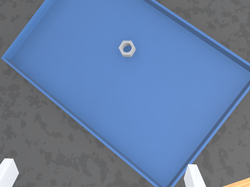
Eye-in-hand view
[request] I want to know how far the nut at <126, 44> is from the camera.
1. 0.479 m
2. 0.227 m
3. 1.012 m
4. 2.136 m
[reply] 2.
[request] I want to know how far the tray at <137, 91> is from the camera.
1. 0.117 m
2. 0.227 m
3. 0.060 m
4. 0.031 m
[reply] 2.
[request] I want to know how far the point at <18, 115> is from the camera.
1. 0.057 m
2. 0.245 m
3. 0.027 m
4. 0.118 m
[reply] 2.
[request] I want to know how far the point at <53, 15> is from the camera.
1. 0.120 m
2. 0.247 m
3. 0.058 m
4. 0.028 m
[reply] 2.
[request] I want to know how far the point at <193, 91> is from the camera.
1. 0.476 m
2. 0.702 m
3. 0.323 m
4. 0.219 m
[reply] 4.
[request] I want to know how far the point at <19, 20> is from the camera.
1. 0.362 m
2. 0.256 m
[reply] 2.
